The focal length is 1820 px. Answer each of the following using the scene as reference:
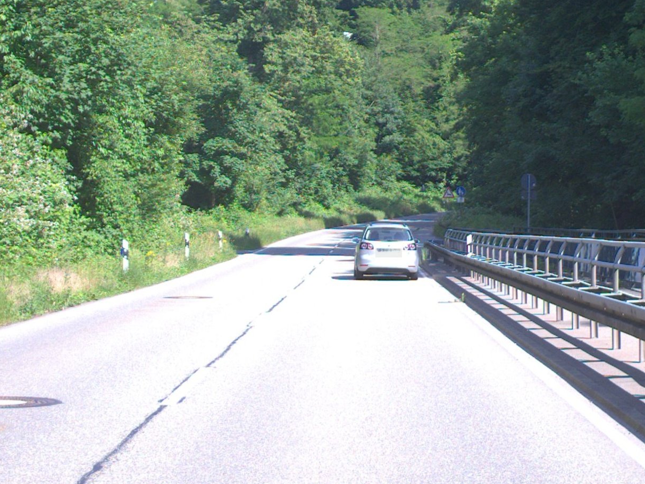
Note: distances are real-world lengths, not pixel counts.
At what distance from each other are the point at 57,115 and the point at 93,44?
7.96ft

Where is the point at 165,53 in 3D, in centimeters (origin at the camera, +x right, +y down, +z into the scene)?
(-470, -558, 5465)

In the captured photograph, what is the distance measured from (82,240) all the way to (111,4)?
871 centimetres

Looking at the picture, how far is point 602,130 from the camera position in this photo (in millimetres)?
72907

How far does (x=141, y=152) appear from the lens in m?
51.8

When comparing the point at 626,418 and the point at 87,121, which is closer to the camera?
the point at 626,418

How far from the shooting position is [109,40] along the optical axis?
45.2 meters

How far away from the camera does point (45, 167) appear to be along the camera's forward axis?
40.5 metres

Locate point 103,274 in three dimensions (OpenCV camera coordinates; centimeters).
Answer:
(-464, 69, 3877)

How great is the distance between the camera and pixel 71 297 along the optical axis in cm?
3215

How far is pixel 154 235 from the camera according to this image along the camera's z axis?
52.4 metres

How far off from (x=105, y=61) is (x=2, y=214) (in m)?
11.2

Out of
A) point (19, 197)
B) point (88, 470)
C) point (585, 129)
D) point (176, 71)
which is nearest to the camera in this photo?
point (88, 470)

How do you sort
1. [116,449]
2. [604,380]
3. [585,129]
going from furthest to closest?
[585,129] → [604,380] → [116,449]

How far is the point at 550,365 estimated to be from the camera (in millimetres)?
19632

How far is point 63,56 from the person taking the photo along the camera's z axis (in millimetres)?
43574

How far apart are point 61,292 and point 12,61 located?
12.7 metres

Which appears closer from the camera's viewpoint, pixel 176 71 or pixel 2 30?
pixel 2 30

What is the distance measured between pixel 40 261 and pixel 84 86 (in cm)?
989

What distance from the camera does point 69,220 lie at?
127ft

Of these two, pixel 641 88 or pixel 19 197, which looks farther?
pixel 641 88

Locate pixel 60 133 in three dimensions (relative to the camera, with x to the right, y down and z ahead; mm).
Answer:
(-6225, -2568, 43561)

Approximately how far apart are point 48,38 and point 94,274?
7.55 m
